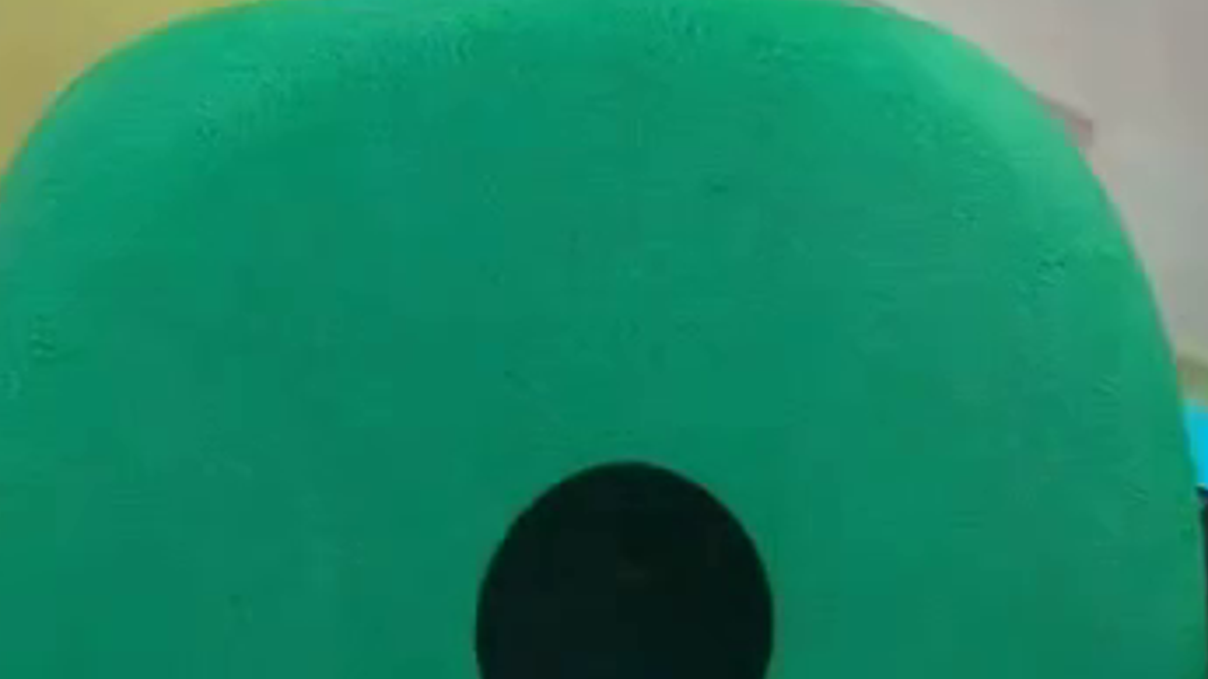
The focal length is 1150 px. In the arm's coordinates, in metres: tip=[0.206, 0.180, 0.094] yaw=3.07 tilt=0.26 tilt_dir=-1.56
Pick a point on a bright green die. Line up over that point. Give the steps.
Bright green die: pixel (551, 449)
Where the gripper would land: (555, 459)
Error right in the picture ≈ -0.004 m
Error up in the picture ≈ 0.014 m
Picture right, in the arm's axes = (cos(yaw), sin(yaw)) = (cos(3.07), sin(3.07)) = (-0.997, 0.072)
Picture up, in the arm's axes = (-sin(yaw), cos(yaw)) = (-0.072, -0.997)
Move = error right × picture right + error up × picture up = -0.004 × (-0.997, 0.072) + 0.014 × (-0.072, -0.997) = (0.003, -0.014) m
Goal = tip + move = (0.206, 0.180) + (0.003, -0.014) = (0.209, 0.166) m
Length of the move = √(0.003² + (-0.014)²) = 0.014 m
Already lined up (within 0.02 m)? 0.014 < 0.02, so yes
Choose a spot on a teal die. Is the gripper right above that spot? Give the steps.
Teal die: pixel (274, 414)
Where the gripper would land: (555, 459)
Error right in the picture ≈ -0.019 m
Error up in the picture ≈ 0.016 m
Picture right, in the arm's axes = (cos(yaw), sin(yaw)) = (cos(3.07), sin(3.07)) = (-0.997, 0.072)
Picture up, in the arm's axes = (-sin(yaw), cos(yaw)) = (-0.072, -0.997)
Move = error right × picture right + error up × picture up = -0.019 × (-0.997, 0.072) + 0.016 × (-0.072, -0.997) = (0.018, -0.017) m
Goal = tip + move = (0.206, 0.180) + (0.018, -0.017) = (0.224, 0.163) m
Length of the move = √(0.018² + (-0.017)²) = 0.025 m
Lined up (within 0.02 m)? 0.025 ≥ 0.02, so no
